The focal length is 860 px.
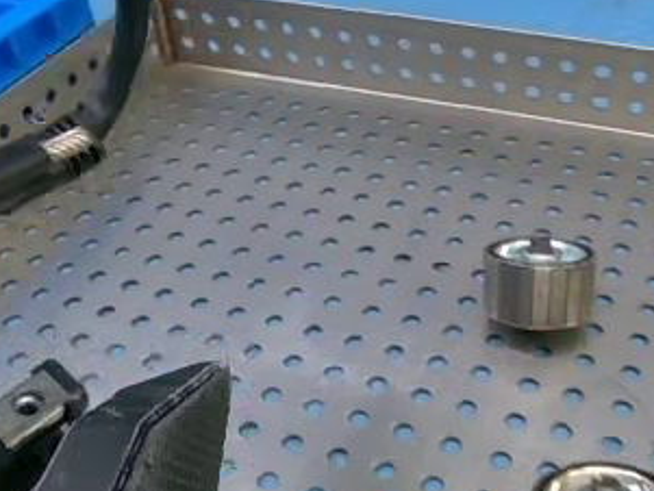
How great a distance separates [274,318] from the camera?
0.307 metres

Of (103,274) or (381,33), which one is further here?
(381,33)

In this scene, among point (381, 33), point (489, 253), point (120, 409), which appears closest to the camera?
point (120, 409)

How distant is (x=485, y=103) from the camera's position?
0.399m

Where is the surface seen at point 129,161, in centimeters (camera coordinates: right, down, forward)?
(-8.8, -3.7, 39.4)

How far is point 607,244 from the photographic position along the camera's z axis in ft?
1.047

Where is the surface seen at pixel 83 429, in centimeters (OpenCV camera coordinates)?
(-2.2, 1.7, 7.8)

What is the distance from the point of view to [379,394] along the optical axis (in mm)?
273

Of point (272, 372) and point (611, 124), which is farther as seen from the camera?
point (611, 124)

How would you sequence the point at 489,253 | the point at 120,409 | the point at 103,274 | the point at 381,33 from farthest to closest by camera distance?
the point at 381,33, the point at 103,274, the point at 489,253, the point at 120,409

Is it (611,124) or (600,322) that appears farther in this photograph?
(611,124)

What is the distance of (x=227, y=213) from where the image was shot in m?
0.356

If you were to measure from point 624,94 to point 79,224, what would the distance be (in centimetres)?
23.6

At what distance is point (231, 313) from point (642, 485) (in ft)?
0.516

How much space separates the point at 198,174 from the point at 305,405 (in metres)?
0.145

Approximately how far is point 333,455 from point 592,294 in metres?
0.097

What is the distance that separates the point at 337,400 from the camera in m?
0.273

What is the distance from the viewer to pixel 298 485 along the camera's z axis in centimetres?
25.0

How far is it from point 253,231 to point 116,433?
0.891ft

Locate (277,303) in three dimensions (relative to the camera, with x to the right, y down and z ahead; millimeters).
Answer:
(-18, 21, 312)

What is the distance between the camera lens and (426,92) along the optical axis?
40.9cm

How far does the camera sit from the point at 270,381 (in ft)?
0.926

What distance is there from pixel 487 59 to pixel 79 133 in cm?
27.0
